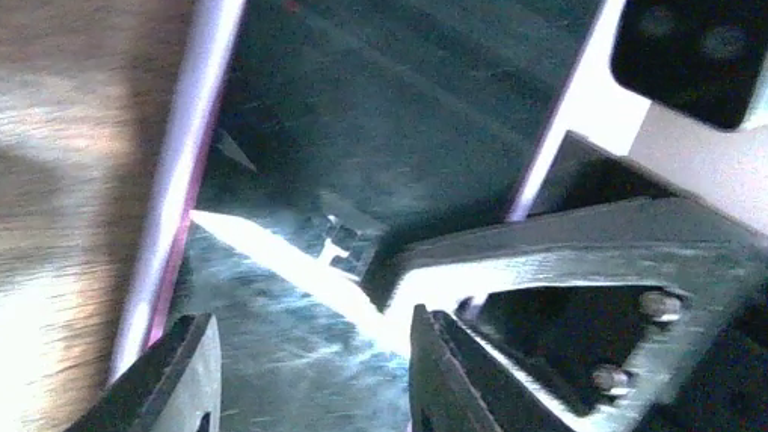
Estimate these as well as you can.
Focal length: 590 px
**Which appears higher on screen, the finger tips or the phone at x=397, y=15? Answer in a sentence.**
In the photo, the phone at x=397, y=15 appears higher than the finger tips.

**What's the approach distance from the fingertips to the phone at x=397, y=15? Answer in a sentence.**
Looking down the gripper's axis, the fingertips are behind the phone at x=397, y=15 by 32 mm.

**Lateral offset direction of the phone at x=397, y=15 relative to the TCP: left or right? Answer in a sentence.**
Compared with the jaws, the phone at x=397, y=15 is off to the right.

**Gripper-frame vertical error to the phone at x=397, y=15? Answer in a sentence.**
In the end effector frame, the vertical misalignment between the approach axis and the phone at x=397, y=15 is 46 mm up.

